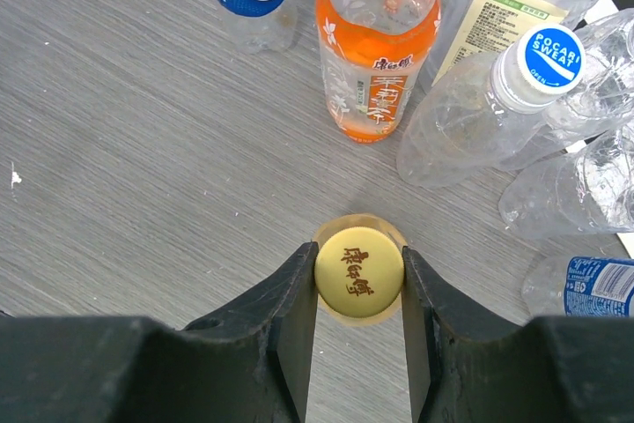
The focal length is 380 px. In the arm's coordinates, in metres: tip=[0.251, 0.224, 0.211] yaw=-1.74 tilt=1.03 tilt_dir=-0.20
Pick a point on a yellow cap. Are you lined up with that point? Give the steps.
Yellow cap: at (358, 269)
Where the gripper would land if it went straight down: (359, 255)
Offset right in the picture ≈ -0.001 m
Offset up in the picture ≈ -0.005 m
Picture right, in the arm's axes = (cos(yaw), sin(yaw)) = (cos(-1.74), sin(-1.74)) = (-0.168, -0.986)
Picture up, in the arm's axes = (-sin(yaw), cos(yaw)) = (0.986, -0.168)
Move = offset right * picture right + offset up * picture up = -0.001 * (-0.168, -0.986) + (-0.005) * (0.986, -0.168) = (-0.005, 0.002) m
Target = tip + move = (0.251, 0.224) + (-0.005, 0.002) = (0.246, 0.226) m
Distance to move = sqrt((-0.005)^2 + 0.002^2) = 0.005 m
Lined up (within 0.02 m)? 0.005 < 0.02, so yes
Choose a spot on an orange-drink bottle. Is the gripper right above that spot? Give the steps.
Orange-drink bottle: at (377, 33)
Where the gripper would land if it went straight down: (359, 255)
Offset right in the picture ≈ 0.009 m
Offset up in the picture ≈ 0.108 m
Picture right, in the arm's axes = (cos(yaw), sin(yaw)) = (cos(-1.74), sin(-1.74)) = (-0.168, -0.986)
Picture up, in the arm's axes = (-sin(yaw), cos(yaw)) = (0.986, -0.168)
Move = offset right * picture right + offset up * picture up = 0.009 * (-0.168, -0.986) + 0.108 * (0.986, -0.168) = (0.105, -0.027) m
Target = tip + move = (0.251, 0.224) + (0.105, -0.027) = (0.356, 0.197) m
Distance to move = sqrt(0.105^2 + (-0.027)^2) = 0.108 m
Lined up (within 0.02 m)? 0.108 >= 0.02, so no
